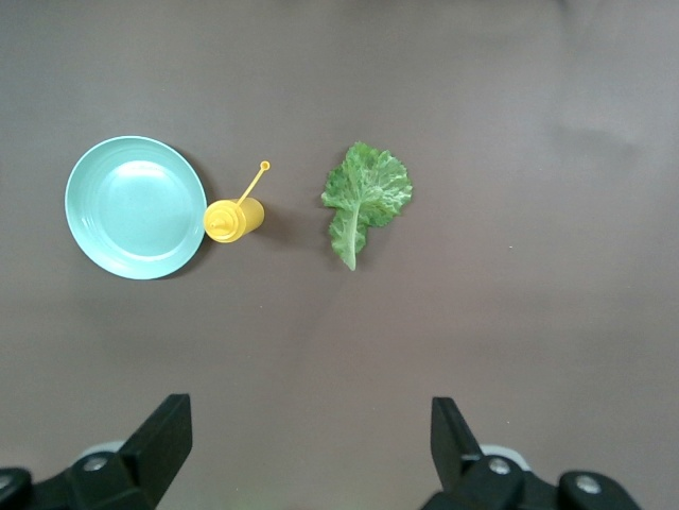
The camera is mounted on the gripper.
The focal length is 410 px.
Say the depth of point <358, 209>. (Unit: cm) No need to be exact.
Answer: ~57 centimetres.
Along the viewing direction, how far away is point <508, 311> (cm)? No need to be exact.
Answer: ~62 centimetres.
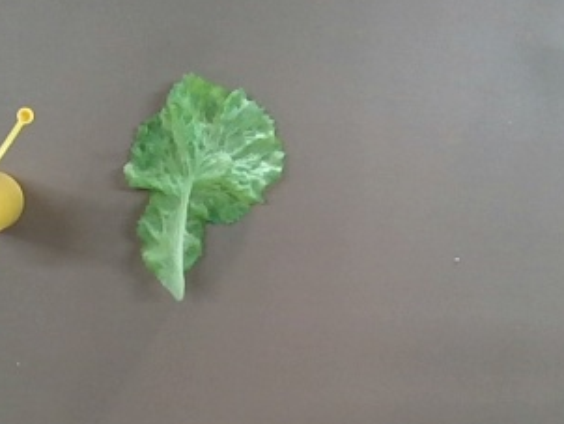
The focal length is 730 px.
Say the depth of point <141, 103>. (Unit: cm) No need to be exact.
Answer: ~58 centimetres.
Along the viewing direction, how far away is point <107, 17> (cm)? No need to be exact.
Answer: ~57 centimetres.
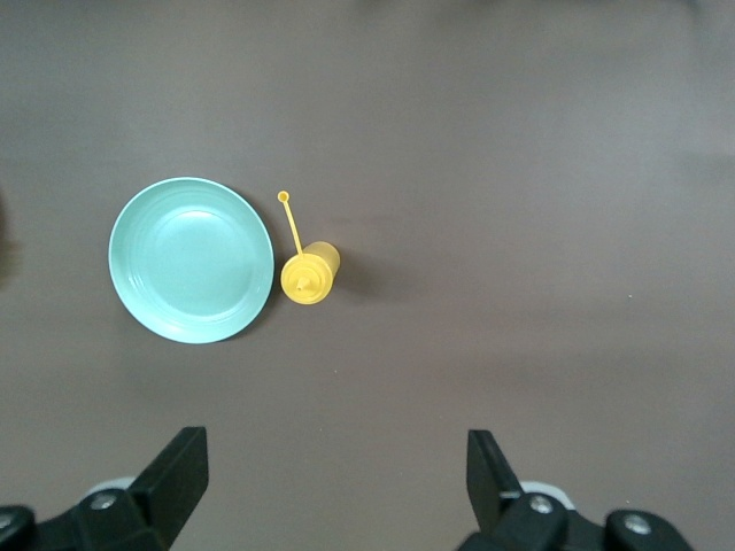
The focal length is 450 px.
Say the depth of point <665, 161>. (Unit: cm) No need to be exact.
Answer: ~53 centimetres.
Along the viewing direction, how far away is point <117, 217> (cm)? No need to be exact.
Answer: ~54 centimetres.
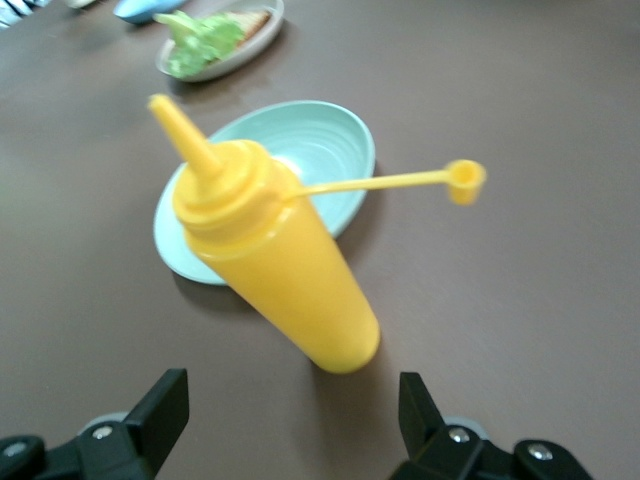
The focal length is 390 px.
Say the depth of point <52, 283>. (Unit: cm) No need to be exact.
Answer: ~38 centimetres.
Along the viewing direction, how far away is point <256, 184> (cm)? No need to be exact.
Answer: ~12 centimetres.
